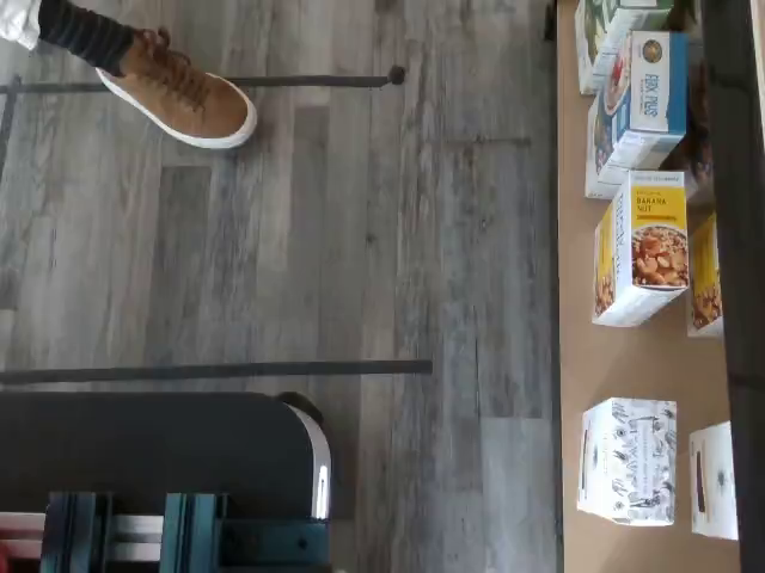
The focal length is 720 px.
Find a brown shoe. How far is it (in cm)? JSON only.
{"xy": [200, 108], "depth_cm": 108.2}
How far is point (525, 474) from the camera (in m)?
0.984
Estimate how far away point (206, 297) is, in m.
1.081
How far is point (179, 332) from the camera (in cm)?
107.4
